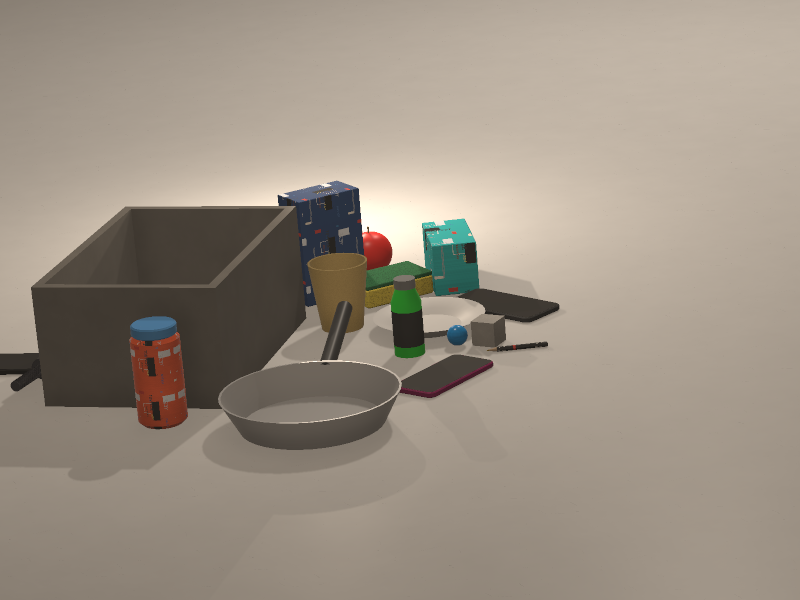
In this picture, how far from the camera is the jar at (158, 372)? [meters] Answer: 3.84
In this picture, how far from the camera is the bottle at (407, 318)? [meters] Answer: 4.05
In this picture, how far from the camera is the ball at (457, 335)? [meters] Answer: 4.09
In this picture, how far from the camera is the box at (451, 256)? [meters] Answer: 4.31
